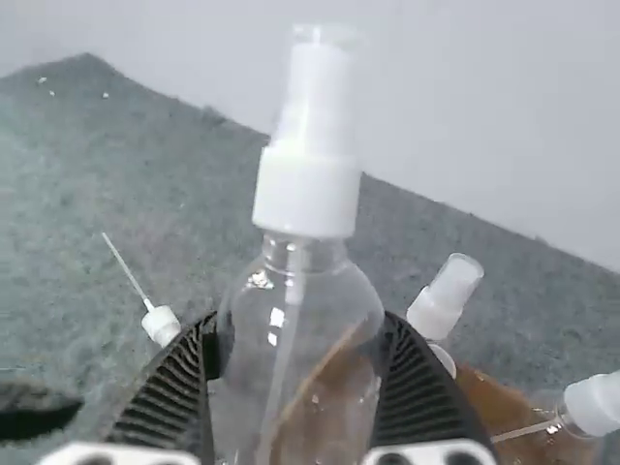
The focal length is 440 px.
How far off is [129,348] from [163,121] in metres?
0.373

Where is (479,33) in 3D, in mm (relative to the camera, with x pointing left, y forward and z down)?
(-166, 454, -207)

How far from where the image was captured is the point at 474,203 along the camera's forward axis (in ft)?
1.892

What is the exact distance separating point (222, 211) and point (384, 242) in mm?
195

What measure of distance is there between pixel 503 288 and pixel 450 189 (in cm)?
15.8

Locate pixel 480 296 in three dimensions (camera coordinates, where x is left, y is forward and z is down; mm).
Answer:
(-176, 474, 69)

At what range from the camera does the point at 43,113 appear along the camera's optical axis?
2.058 feet

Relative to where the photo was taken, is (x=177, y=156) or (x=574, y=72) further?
(x=177, y=156)

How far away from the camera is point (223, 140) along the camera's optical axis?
618mm

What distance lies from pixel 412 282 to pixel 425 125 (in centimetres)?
20.1

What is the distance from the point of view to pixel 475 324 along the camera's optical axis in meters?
0.450

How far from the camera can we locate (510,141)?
0.505 meters

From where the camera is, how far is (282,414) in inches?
4.48

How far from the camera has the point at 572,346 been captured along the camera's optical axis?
435 millimetres

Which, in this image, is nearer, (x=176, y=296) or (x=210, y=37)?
(x=176, y=296)

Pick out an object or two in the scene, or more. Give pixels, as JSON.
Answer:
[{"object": "clear bottle", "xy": [295, 379]}]

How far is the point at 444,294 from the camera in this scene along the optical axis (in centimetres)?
26.7
